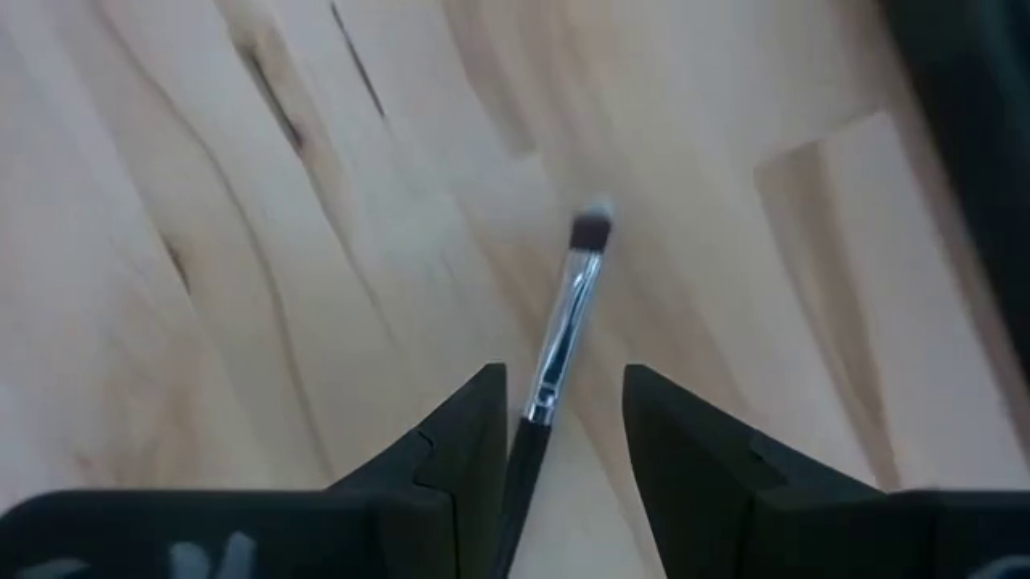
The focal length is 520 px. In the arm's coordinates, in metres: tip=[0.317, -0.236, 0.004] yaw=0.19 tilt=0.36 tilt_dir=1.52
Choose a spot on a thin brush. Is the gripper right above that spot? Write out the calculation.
Thin brush: pixel (560, 328)
Spot straight below the gripper: (555, 369)
Gap right in the image ~ 0.001 m
Gap up in the image ~ 0.009 m
Image right, in the arm's axes = (cos(yaw), sin(yaw)) = (cos(0.19), sin(0.19)) = (0.982, 0.189)
Image up, in the arm's axes = (-sin(yaw), cos(yaw)) = (-0.189, 0.982)
Move = gap right * image right + gap up * image up = 0.001 * (0.982, 0.189) + 0.009 * (-0.189, 0.982) = (-0.001, 0.009) m
Target = tip + move = (0.317, -0.236) + (-0.001, 0.009) = (0.316, -0.227) m
Length of the move = sqrt((-0.001)**2 + 0.009**2) = 0.009 m
Lined up (within 0.02 m)? 0.009 < 0.02, so yes
